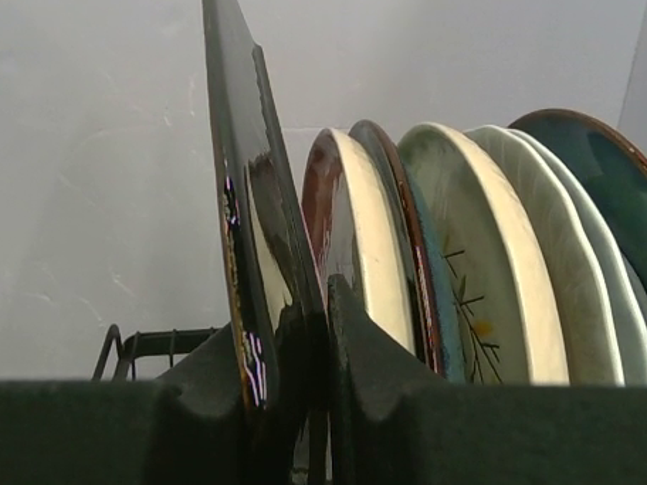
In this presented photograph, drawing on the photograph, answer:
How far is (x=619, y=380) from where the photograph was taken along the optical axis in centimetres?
15.3

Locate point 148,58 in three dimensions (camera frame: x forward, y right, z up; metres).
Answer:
(0.396, -0.128, 0.134)

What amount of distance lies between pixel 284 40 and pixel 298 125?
69 millimetres

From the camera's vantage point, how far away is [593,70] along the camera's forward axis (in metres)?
0.52

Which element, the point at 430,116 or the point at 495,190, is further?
the point at 430,116

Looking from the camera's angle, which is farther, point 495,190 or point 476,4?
point 476,4

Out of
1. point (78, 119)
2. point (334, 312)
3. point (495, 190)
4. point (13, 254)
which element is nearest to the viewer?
point (334, 312)

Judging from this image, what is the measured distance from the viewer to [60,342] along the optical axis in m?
0.47

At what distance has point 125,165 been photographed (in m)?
0.42

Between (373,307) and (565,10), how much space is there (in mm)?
448

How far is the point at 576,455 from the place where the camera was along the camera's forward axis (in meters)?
0.03

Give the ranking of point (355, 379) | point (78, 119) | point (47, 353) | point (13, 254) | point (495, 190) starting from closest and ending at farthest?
1. point (355, 379)
2. point (495, 190)
3. point (78, 119)
4. point (13, 254)
5. point (47, 353)

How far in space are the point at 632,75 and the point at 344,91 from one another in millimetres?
296

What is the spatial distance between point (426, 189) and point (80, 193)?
1.005 feet

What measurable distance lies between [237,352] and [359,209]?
89mm

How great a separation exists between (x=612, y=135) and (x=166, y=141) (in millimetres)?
324

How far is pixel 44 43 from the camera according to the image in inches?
14.61

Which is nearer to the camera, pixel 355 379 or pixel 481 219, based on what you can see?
pixel 355 379

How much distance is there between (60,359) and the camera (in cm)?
48.1

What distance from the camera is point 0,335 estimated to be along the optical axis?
0.46 metres

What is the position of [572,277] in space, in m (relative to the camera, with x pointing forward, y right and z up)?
(0.167, 0.074, -0.010)

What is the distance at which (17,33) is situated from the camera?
364mm

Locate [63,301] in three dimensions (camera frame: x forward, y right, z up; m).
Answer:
(0.459, -0.216, -0.049)
